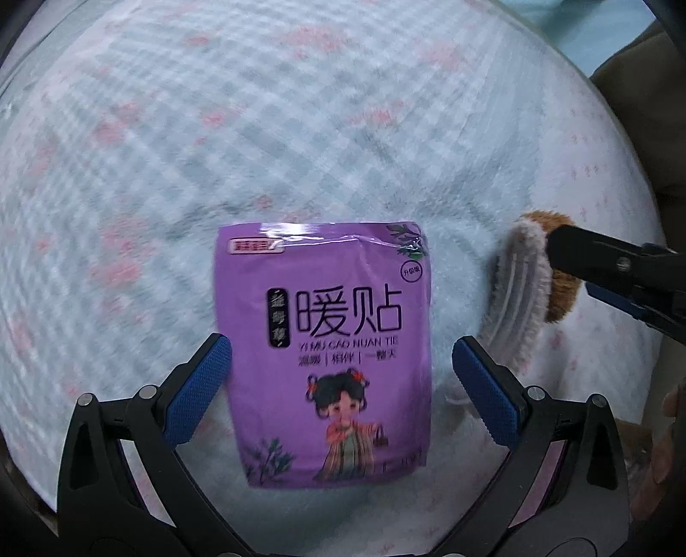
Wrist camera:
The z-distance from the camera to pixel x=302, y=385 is 11.8 cm.
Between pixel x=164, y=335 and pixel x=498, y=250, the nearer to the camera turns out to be pixel x=164, y=335.
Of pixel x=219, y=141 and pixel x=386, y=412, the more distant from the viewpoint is pixel x=219, y=141.
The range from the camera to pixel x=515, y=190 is 17.5 cm.
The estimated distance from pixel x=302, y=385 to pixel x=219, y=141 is 15.4 cm.
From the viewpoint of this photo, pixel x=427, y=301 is 13.2 cm away.
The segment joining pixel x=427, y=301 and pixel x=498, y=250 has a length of 7.8 cm.
